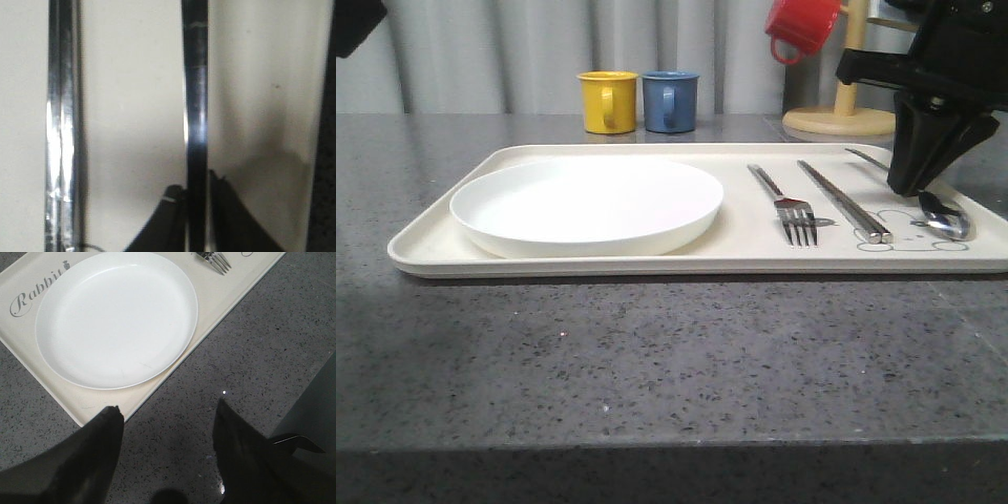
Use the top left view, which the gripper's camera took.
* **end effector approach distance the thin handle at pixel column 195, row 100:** 0.6 in.
